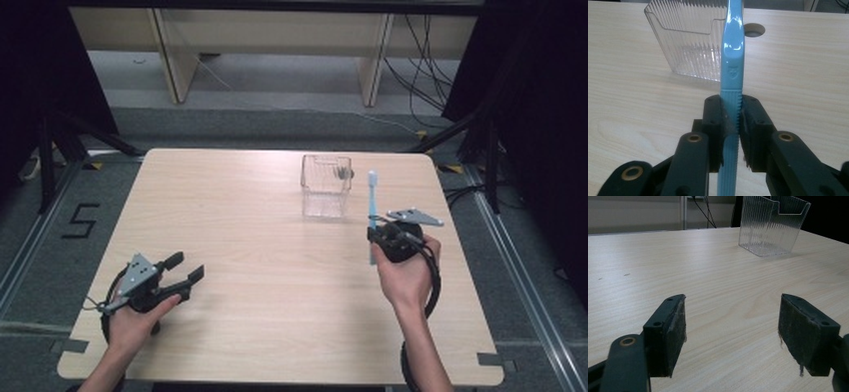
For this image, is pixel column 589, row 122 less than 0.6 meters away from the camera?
yes
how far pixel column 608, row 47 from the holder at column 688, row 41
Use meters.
0.234 meters
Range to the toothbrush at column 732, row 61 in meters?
0.088 meters
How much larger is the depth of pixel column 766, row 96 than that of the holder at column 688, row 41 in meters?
0.034 meters
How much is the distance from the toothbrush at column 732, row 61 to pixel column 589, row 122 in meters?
0.261 meters
